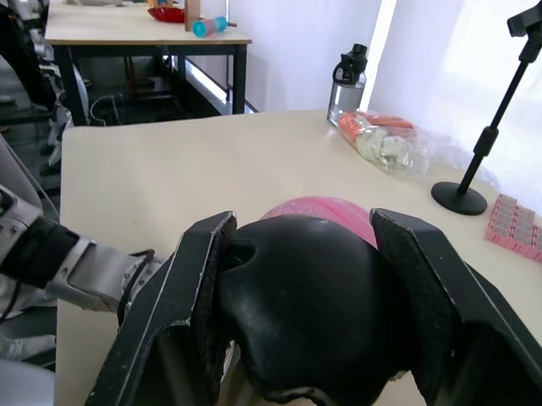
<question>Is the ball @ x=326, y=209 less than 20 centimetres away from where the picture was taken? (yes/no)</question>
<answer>no</answer>
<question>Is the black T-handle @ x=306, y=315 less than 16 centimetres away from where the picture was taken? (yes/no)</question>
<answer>yes</answer>
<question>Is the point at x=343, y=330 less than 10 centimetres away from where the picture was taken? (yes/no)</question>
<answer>yes</answer>
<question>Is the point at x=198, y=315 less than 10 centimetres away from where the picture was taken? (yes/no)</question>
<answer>yes</answer>
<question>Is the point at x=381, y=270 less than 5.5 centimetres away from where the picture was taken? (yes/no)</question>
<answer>no</answer>
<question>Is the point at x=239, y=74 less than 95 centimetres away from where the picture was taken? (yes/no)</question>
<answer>no</answer>
